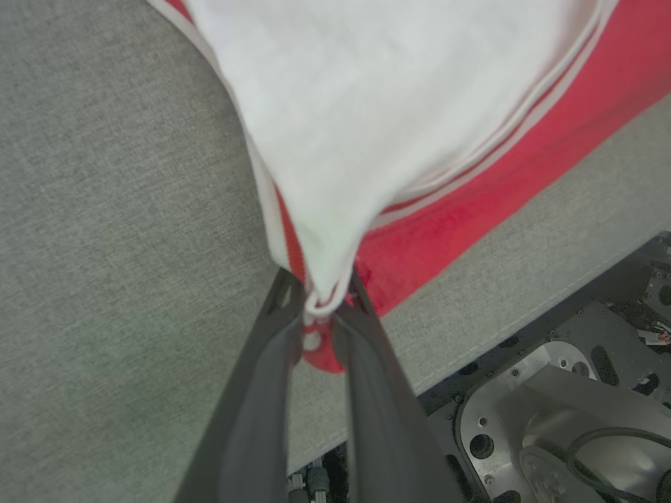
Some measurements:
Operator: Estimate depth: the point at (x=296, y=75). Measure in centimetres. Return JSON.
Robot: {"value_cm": 11.4}
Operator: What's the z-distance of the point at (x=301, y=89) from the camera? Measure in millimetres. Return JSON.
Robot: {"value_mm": 113}
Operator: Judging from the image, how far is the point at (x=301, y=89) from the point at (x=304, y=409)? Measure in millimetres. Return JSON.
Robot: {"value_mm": 125}
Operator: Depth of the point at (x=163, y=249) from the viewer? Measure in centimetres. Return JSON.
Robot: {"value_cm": 11.7}
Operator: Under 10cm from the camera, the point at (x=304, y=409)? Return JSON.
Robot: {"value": false}
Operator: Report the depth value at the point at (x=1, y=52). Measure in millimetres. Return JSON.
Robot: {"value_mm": 97}
